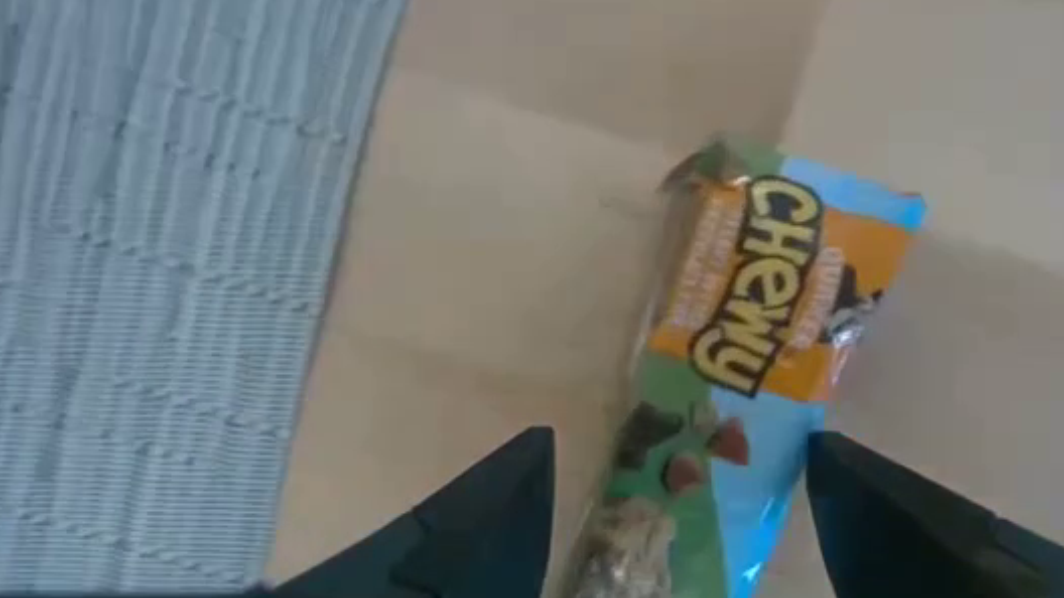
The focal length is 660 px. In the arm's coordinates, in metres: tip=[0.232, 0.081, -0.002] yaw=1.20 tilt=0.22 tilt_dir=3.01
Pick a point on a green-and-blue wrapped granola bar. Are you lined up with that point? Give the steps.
Green-and-blue wrapped granola bar: at (742, 417)
Where the gripper would land: (694, 458)
Error right in the image ≈ 0.007 m
Error up in the image ≈ 0.008 m
Image right, in the arm's axes = (cos(yaw), sin(yaw)) = (cos(1.20), sin(1.20)) = (0.362, 0.932)
Image up, in the arm's axes = (-sin(yaw), cos(yaw)) = (-0.932, 0.362)
Move = error right × image right + error up × image up = 0.007 × (0.362, 0.932) + 0.008 × (-0.932, 0.362) = (-0.005, 0.009) m
New position = tip + move = (0.232, 0.081) + (-0.005, 0.009) = (0.227, 0.090) m
Distance to move = √((-0.005)² + 0.009²) = 0.010 m
Lined up (within 0.02 m)? 0.010 < 0.02, so yes
